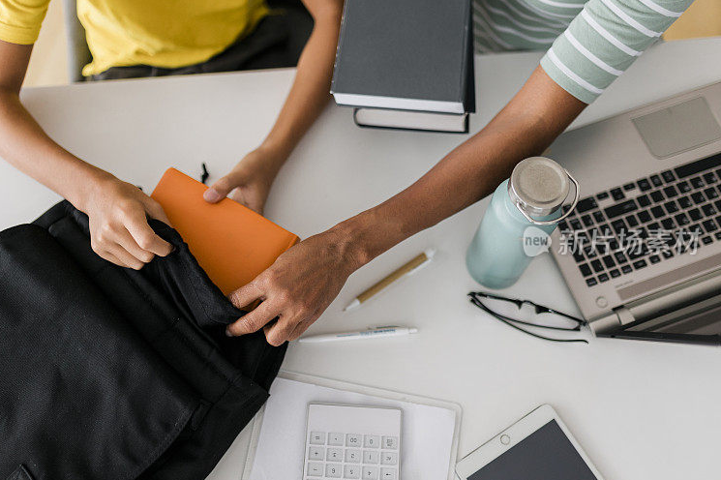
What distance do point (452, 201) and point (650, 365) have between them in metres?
0.35

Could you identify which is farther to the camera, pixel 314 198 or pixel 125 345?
pixel 314 198

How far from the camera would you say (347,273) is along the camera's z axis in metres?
0.71

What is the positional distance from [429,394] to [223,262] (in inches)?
13.0

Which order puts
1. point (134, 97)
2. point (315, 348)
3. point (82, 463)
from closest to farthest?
point (82, 463) < point (315, 348) < point (134, 97)

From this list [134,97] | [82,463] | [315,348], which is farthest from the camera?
[134,97]

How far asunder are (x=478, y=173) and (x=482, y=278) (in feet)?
0.49

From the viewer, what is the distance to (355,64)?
28.9 inches

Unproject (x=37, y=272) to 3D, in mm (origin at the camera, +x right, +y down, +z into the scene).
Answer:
(-408, 41, 664)

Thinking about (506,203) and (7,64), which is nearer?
(506,203)

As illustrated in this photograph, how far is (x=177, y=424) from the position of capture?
61 centimetres

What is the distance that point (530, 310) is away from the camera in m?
0.77

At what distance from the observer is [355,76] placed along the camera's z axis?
2.39ft

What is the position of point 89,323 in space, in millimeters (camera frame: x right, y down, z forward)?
(-329, 101, 640)

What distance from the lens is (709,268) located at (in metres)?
0.73

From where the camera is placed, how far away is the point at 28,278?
0.66 meters

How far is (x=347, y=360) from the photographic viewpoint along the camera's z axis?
75 centimetres

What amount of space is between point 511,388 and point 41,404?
0.59 metres

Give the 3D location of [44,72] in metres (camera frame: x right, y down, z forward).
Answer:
(-1.03, -0.55, 1.72)

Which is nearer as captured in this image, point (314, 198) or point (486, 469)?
point (486, 469)

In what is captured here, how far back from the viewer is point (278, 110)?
89cm

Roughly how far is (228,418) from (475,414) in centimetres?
33

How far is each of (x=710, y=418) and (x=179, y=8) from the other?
105 cm
